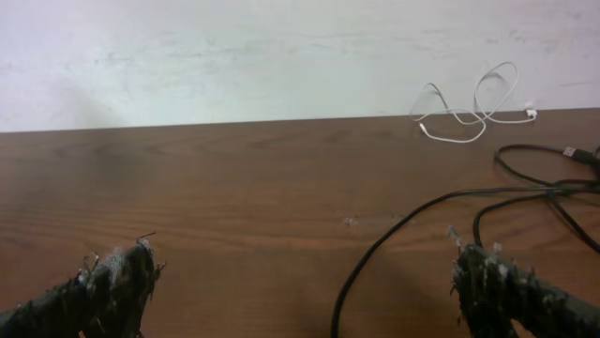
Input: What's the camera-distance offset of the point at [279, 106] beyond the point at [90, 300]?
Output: Just about 54.4 cm.
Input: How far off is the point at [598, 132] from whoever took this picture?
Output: It's 48.1 cm away.
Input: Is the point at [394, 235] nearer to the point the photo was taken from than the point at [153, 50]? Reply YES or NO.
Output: YES
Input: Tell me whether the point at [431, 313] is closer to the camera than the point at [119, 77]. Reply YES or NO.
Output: YES
